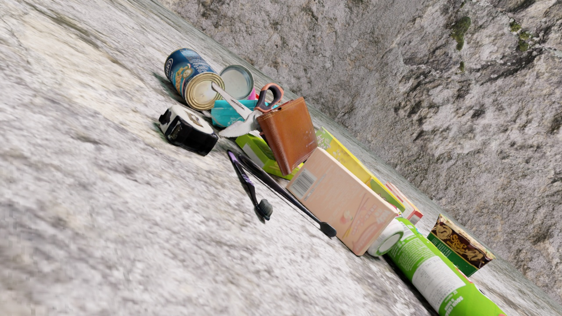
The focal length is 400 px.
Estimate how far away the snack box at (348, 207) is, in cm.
60.9
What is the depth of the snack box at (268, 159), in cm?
71.4
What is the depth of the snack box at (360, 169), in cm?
87.6
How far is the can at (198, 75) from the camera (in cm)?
72.2
